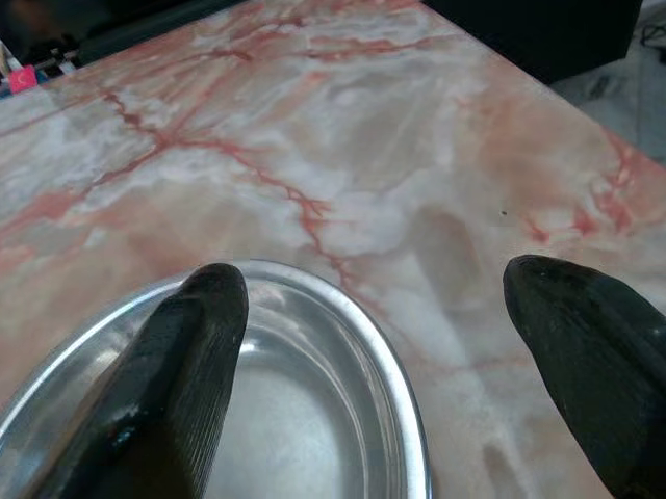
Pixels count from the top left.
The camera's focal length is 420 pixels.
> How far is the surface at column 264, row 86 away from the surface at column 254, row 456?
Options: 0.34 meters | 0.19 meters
0.34 meters
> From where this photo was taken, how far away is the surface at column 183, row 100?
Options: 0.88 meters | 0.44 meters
0.44 meters
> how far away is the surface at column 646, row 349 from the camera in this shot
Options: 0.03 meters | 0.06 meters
0.06 meters
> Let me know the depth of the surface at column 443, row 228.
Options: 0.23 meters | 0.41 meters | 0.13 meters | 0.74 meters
0.23 meters
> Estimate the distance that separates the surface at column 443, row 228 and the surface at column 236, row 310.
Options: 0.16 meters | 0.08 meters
0.16 meters
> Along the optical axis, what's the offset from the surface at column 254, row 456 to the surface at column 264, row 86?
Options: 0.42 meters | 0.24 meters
0.24 meters
